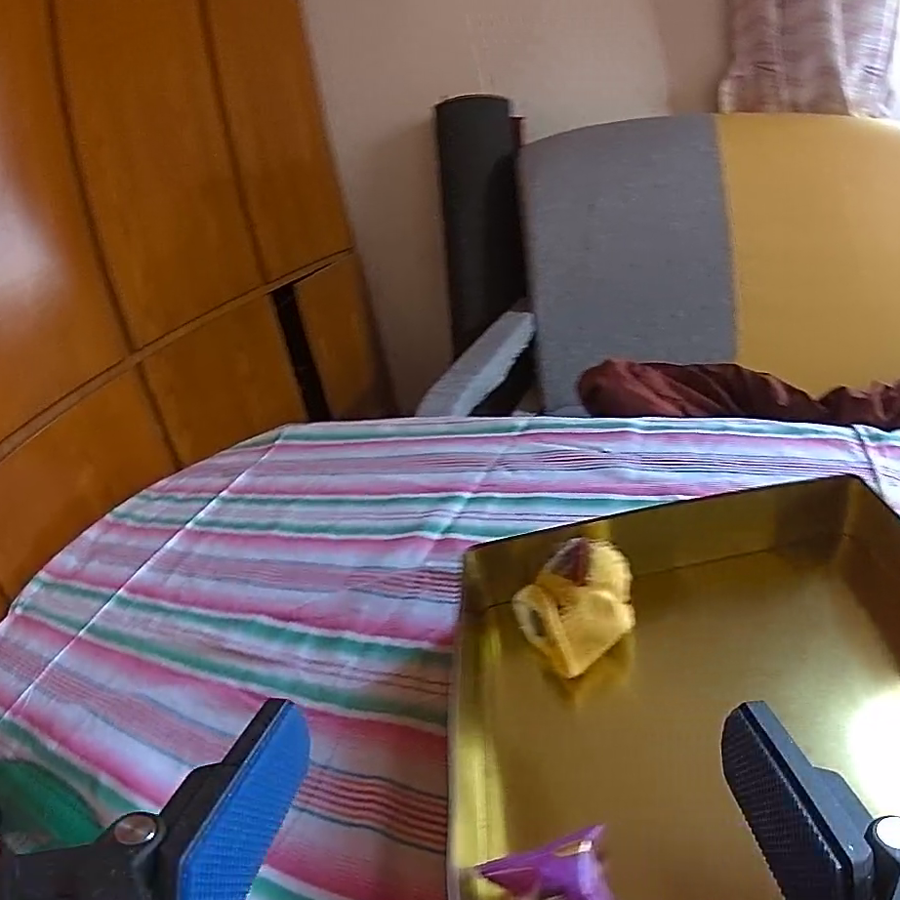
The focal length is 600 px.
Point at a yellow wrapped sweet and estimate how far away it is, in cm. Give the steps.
Pixel: (577, 614)
Edges: (544, 568), (617, 641)
Size in the image = √((617 − 544)² + (641 − 568)²) = 103 px
Actual size ≈ 6.1 cm
Depth = focal length × actual size ÷ size in the image = 600 × 6.1 ÷ 103 = 35.5 cm
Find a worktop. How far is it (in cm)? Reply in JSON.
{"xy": [284, 560], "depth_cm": 50.1}
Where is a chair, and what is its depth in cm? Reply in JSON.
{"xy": [801, 248], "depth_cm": 86.0}
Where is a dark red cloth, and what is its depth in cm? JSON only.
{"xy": [860, 399], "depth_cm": 53.4}
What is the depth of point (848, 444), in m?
0.486
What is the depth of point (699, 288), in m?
0.953
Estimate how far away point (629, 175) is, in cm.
91.9
